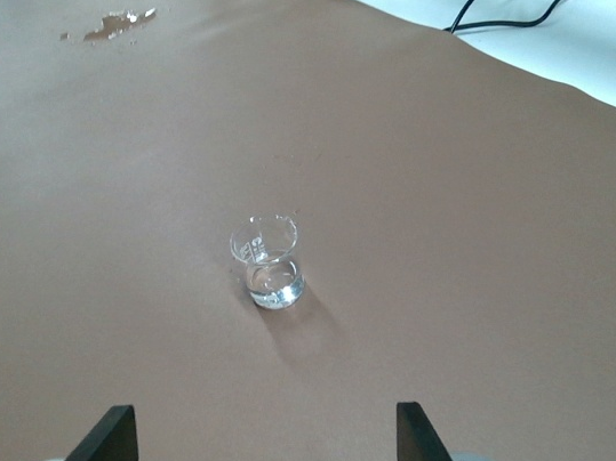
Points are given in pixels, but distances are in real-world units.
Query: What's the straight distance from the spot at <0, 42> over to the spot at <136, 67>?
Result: 34.4 cm
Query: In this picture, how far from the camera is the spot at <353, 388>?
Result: 28.8 cm
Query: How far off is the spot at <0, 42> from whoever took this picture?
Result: 78.7 cm
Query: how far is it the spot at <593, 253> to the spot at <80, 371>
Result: 39.7 cm
